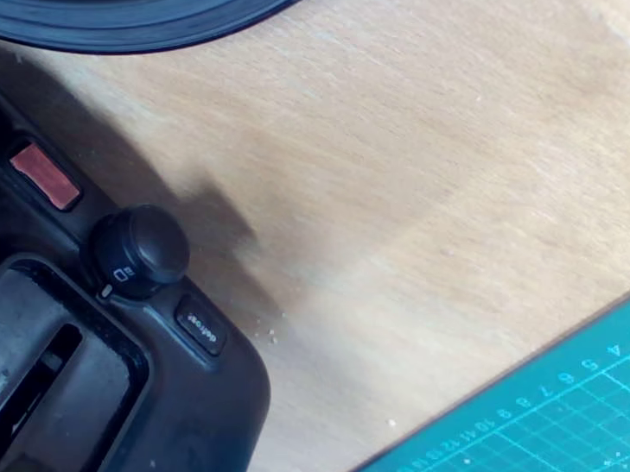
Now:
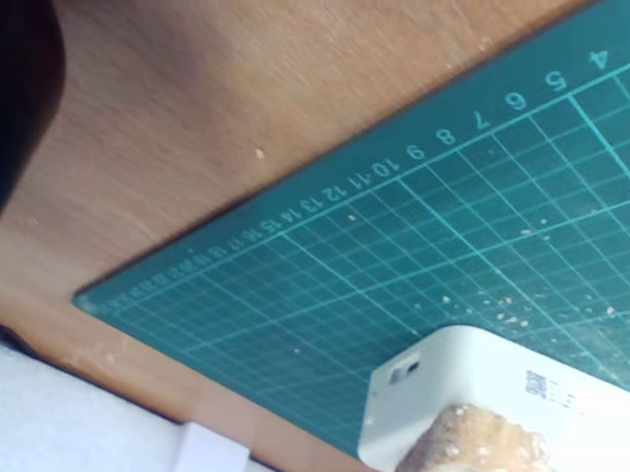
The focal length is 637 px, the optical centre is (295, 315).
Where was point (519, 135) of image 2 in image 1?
[577, 398]
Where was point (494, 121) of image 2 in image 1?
[556, 390]
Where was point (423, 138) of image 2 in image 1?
[507, 404]
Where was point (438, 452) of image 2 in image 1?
out of view
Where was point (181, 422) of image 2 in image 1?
out of view
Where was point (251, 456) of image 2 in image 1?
out of view
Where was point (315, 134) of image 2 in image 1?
[430, 407]
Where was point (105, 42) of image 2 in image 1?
[286, 367]
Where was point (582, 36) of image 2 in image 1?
[597, 339]
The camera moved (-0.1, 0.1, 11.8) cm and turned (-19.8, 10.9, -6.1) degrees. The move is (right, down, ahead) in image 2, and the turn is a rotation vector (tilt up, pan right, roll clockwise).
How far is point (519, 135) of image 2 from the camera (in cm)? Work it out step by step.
Match in image 1: (577, 398)
Lens distortion: small
Without the rotation = (577, 398) rotated by (19.8, -10.9, 6.1) degrees = (445, 199)
Shift in x = 445 - 519 = -74 px
Pixels from centre = 445 - 295 = 150 px
Depth = (focal length * move right - pixels from centre * move ahead) / shift = (637 * (-0.1) - 150 * 11.8) / (-74) = (-63.7 - 1770) / (-74) = -1833.7 / (-74) = 24.8 cm
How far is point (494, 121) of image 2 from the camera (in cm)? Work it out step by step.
Match in image 1: (556, 390)
Lens distortion: small
Without the rotation = (556, 390) rotated by (19.8, -10.9, 6.1) degrees = (427, 189)
Shift in y = 189 - 121 = 68 px
Pixels from centre = 189 - 315 = -126 px
Depth = (focal length * move down - pixels from centre * move ahead) / shift = (637 * 0.1 - (-126) * 11.8) / 68 = (63.7 - (-1486.8)) / 68 = 1550.5 / 68 = 22.8 cm
